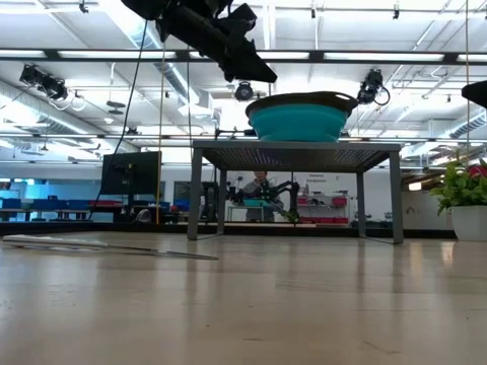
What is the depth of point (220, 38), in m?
0.571
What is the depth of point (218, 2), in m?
0.609
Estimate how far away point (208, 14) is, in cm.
60.9
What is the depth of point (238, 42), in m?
0.512
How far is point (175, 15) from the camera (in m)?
0.558
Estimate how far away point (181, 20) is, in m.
0.560
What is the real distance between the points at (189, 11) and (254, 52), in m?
0.128
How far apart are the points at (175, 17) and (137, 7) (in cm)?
6.4
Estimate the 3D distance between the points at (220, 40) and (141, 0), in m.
0.136
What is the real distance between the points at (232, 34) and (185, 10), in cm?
12.2
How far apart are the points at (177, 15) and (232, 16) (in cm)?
9.4
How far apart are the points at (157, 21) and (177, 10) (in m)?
0.038
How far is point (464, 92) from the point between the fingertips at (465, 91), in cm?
0.1
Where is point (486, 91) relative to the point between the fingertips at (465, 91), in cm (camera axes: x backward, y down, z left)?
1.1, 0.3, -1.8
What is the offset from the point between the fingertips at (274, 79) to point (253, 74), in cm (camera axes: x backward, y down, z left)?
2.7, -0.1, 3.8
